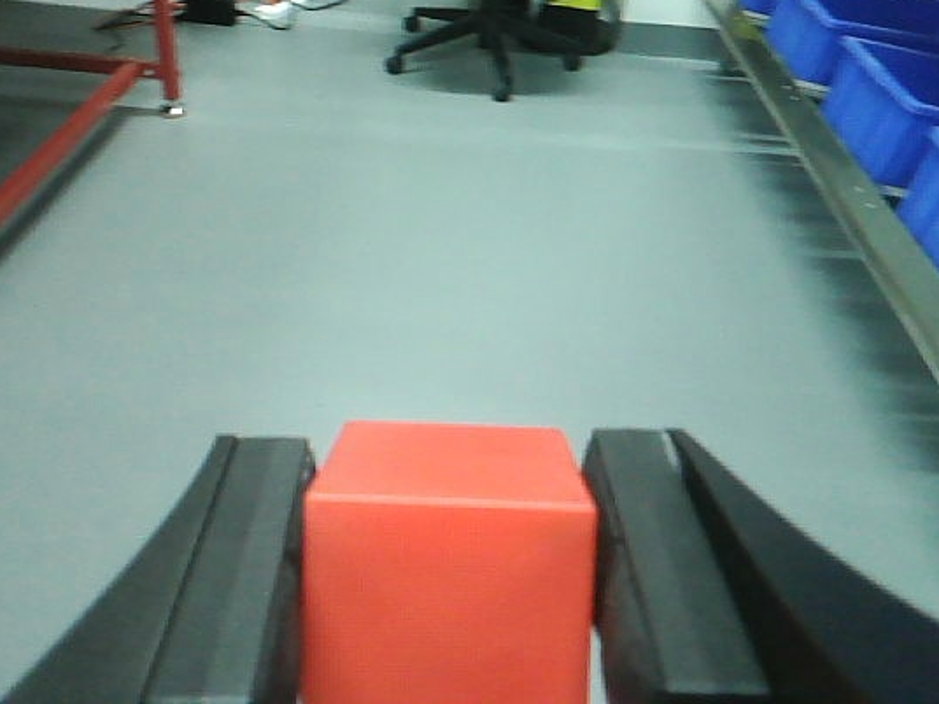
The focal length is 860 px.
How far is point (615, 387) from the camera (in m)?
1.588
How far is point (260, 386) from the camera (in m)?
1.555
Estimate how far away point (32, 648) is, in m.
1.136
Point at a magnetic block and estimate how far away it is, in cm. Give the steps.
Pixel: (449, 533)
Edges: (305, 562), (593, 566)
Size in pixels = √((593 - 305)² + (566 - 562)²) = 288 px
True size ≈ 3.3 cm
Depth = focal length · true size / size in pixels = 860 · 3.3 / 288 = 9.9 cm
